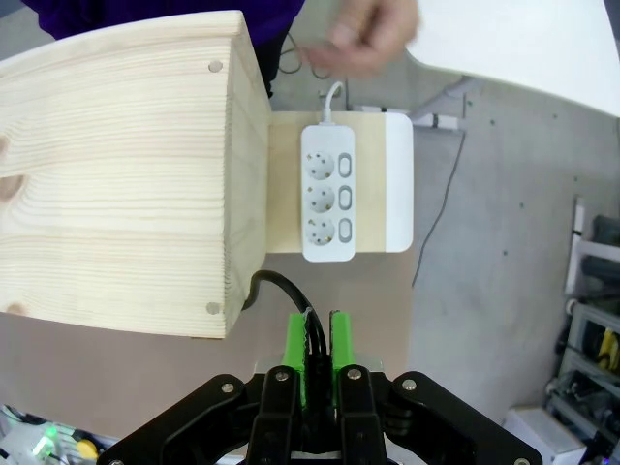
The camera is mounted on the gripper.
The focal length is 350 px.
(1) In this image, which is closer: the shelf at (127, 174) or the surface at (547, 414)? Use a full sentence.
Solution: From the camera's viewpoint, the closer of the shelf at (127, 174) and the surface at (547, 414) is the shelf at (127, 174).
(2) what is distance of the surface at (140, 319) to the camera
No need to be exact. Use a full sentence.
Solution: The distance from the camera to the surface at (140, 319) is 198 mm.
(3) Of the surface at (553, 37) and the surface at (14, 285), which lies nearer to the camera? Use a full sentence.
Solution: Of the surface at (553, 37) and the surface at (14, 285), nearest the camera position is the surface at (14, 285).
